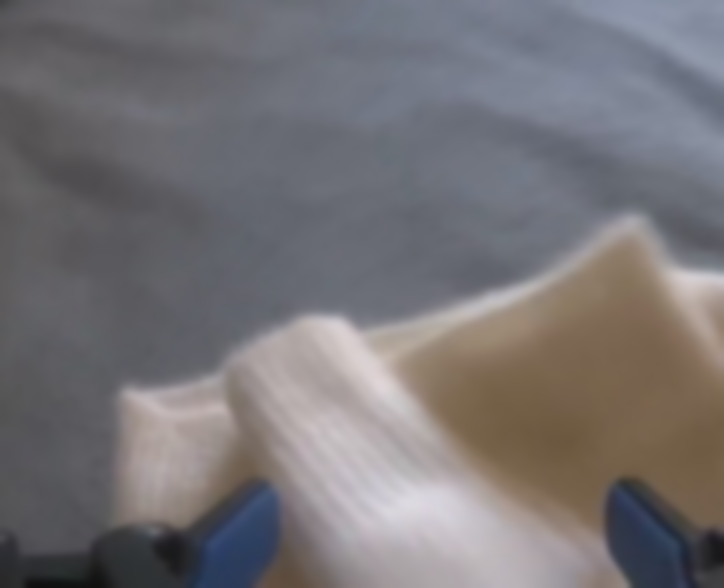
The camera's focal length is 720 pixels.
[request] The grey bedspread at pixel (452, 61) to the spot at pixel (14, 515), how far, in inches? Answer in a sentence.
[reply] The distance from the grey bedspread at pixel (452, 61) to the spot at pixel (14, 515) is 10.5 in.
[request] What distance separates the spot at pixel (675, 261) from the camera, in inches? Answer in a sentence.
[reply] The distance from the camera to the spot at pixel (675, 261) is 9.3 in.
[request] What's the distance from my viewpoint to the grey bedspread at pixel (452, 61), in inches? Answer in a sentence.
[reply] In this image, the depth of the grey bedspread at pixel (452, 61) is roughly 13.1 in.
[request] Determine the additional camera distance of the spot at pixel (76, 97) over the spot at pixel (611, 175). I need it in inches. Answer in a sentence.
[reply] The front-to-back separation from the spot at pixel (611, 175) back to the spot at pixel (76, 97) is 3.3 in.
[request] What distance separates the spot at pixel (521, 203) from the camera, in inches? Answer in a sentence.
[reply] Seen from the camera, the spot at pixel (521, 203) lies at a depth of 10.4 in.
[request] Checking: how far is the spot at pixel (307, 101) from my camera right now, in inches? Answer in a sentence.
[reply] In camera coordinates, the spot at pixel (307, 101) has a depth of 12.6 in.
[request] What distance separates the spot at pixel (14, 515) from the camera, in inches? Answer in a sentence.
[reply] The photo places the spot at pixel (14, 515) at a depth of 7.9 in.
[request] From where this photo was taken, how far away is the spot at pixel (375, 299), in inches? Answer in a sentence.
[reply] The distance between the lens and the spot at pixel (375, 299) is 9.5 in.
